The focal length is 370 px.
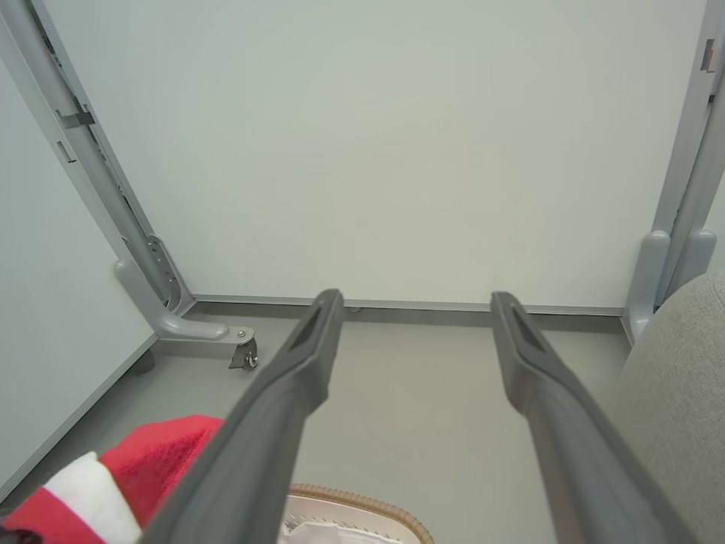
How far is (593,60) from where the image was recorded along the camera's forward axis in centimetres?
43.5

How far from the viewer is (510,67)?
46.7 cm

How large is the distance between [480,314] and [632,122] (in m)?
0.443

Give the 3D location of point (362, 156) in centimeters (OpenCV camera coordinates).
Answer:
(0.2, -18.4, 59.6)

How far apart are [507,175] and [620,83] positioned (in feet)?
0.598

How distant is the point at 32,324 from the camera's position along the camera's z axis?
587 millimetres

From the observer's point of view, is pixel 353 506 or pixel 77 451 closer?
pixel 353 506

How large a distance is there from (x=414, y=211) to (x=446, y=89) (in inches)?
7.71

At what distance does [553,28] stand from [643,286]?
419 millimetres

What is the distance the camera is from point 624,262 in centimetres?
56.2

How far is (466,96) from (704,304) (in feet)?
1.246

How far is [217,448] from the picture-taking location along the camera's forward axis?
66 mm

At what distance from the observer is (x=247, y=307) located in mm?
949

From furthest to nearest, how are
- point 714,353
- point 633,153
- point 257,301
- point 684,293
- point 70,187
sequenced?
1. point 257,301
2. point 70,187
3. point 633,153
4. point 684,293
5. point 714,353

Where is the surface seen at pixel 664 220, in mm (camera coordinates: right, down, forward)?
(458, -79, 512)

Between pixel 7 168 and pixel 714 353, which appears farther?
pixel 7 168

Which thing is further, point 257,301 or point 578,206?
point 257,301

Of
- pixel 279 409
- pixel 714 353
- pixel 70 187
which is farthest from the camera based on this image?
pixel 70 187

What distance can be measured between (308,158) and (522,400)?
598mm

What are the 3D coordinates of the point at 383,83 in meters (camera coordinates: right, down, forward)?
(0.030, -0.269, 0.526)

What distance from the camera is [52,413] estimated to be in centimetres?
61.5

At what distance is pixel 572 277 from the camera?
60.4 cm

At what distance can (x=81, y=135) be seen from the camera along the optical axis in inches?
26.28
